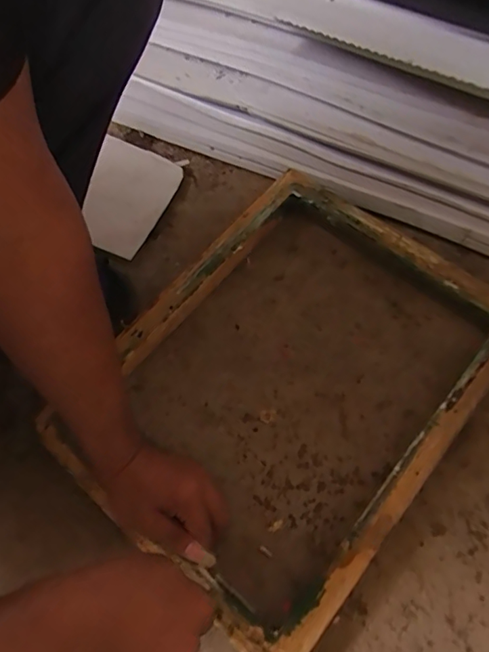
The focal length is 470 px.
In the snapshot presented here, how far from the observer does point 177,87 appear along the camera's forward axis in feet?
2.106

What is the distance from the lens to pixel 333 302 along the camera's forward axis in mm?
586

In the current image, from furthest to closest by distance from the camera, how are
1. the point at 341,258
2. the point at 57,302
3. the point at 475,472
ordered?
the point at 341,258 → the point at 475,472 → the point at 57,302

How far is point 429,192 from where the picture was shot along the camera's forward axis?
56.3 centimetres

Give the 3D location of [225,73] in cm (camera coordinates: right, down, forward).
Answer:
(-2.4, -33.5, 63.0)

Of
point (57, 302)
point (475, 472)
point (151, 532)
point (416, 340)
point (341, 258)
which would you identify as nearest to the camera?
point (57, 302)

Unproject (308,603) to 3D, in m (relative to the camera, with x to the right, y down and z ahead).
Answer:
(0.061, 0.262, 0.444)

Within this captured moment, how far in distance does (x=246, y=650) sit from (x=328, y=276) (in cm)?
40.8

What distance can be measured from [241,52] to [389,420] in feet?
1.580

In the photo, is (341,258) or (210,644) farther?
(341,258)

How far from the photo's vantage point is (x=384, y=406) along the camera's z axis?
1.701ft

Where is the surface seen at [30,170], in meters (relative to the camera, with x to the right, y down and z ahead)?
(-0.130, -0.095, 0.292)

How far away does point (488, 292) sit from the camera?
517mm

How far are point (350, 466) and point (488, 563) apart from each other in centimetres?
15.5

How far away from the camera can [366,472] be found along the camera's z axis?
1.619 feet

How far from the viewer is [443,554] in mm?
456

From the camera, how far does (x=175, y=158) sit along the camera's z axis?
0.701 m

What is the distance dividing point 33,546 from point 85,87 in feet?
1.456

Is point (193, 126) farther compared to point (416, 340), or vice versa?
point (193, 126)

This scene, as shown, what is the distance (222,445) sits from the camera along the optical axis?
0.523 m

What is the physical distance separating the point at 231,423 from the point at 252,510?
96 millimetres

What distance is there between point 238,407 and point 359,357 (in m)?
0.153
